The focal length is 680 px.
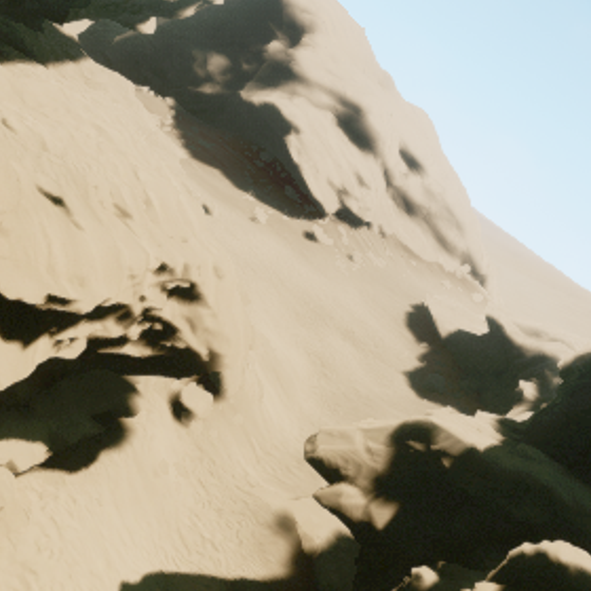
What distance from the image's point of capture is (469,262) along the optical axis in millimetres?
74424

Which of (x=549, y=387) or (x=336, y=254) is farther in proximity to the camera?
(x=336, y=254)

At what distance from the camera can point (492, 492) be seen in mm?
18554

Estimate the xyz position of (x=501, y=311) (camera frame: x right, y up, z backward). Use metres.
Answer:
(14.63, -0.89, -48.24)

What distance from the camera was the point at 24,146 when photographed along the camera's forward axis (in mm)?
17088

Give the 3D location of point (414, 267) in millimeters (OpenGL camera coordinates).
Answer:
(11911, 3148, -67245)

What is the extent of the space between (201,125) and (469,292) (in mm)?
32311

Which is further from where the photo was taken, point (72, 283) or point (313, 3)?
point (313, 3)

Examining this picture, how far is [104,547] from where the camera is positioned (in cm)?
1878

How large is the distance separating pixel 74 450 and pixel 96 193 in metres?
7.63

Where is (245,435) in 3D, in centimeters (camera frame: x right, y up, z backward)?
(-204, -565, -2875)

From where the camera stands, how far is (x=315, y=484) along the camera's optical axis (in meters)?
28.4

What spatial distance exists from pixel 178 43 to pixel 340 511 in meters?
63.5

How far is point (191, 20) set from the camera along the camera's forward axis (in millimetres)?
74392

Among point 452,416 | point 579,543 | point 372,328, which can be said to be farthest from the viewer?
point 372,328

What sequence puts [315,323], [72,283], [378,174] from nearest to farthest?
[72,283], [315,323], [378,174]

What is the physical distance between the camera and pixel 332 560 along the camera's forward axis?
76.1 ft

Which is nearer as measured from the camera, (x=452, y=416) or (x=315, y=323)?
(x=452, y=416)

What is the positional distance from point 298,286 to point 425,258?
26.4 m

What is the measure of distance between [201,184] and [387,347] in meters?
20.1

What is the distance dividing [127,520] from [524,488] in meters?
11.3

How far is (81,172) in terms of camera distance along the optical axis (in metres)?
17.9

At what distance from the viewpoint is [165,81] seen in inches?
2757
